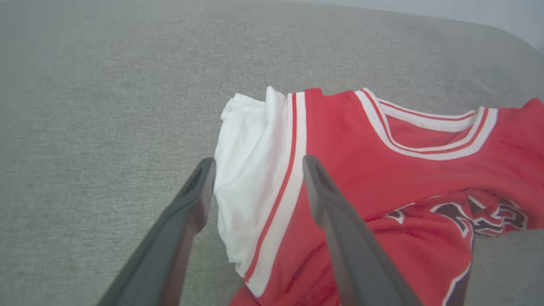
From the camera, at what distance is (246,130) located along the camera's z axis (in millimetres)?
184

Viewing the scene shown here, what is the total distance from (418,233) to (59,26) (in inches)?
16.73

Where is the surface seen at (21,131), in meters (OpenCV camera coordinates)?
(-0.209, -0.018, 0.171)

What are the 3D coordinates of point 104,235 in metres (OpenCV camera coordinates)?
(-0.112, 0.056, 0.144)

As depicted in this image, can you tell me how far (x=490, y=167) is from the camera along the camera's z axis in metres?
0.183

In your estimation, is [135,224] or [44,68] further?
[44,68]

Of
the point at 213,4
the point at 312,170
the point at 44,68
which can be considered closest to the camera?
the point at 312,170

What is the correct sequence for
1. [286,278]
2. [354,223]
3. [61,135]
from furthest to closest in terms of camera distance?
[61,135] > [286,278] > [354,223]

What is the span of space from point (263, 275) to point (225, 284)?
0.032 metres

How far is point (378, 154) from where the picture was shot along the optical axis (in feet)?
0.622

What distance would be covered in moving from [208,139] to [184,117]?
3.2 cm

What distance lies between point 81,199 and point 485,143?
0.344 meters

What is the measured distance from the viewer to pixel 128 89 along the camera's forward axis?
0.203 metres

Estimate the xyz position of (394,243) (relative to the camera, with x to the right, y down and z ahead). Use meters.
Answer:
(0.074, 0.055, 0.134)

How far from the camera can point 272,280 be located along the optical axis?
13.1 cm

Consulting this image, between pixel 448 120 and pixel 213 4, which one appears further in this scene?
pixel 213 4

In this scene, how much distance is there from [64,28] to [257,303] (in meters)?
0.363

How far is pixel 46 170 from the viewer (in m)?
0.158

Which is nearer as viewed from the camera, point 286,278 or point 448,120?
point 286,278

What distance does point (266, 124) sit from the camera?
0.184 m

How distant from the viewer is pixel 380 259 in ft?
0.198

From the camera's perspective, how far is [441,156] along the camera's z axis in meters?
0.194

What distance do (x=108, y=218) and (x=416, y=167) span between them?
0.781 ft
